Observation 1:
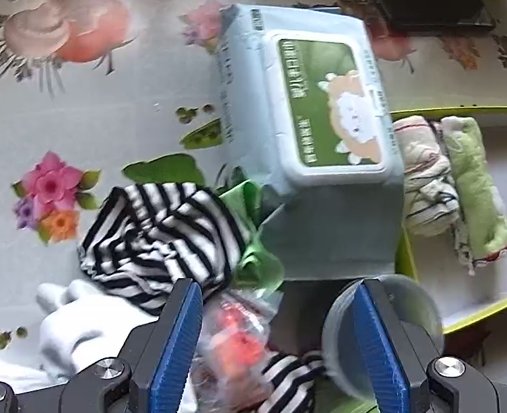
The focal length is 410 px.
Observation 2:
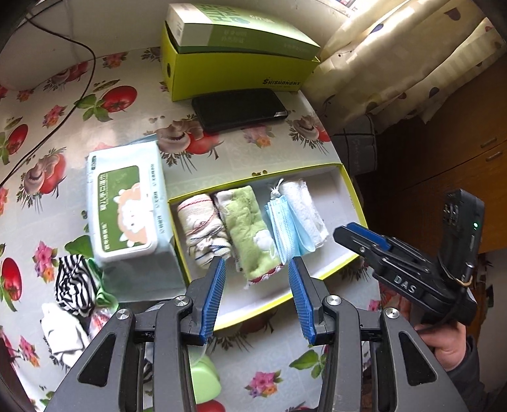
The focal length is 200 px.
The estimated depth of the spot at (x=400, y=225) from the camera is 0.818 metres.
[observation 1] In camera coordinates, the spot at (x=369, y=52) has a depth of 0.240 metres.
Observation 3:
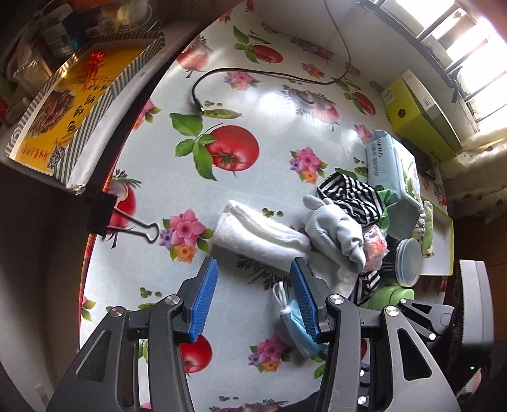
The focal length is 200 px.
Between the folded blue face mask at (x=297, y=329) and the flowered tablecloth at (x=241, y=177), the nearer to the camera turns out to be the folded blue face mask.
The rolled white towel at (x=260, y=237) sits 0.197 metres from the camera.
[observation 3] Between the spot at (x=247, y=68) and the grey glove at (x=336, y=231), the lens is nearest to the grey glove at (x=336, y=231).
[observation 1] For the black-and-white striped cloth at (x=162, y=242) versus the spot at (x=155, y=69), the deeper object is the spot at (x=155, y=69).
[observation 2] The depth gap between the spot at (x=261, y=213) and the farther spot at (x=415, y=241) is 0.474 metres.
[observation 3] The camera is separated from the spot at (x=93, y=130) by 0.195 metres.
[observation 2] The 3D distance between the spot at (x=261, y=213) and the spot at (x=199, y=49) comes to 0.244 metres.
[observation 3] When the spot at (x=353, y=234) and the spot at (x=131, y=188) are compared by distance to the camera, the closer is the spot at (x=353, y=234).
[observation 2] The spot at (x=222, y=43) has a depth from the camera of 0.206 metres.
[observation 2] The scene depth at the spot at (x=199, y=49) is 0.203 metres.
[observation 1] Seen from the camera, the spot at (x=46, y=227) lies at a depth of 0.225 metres.
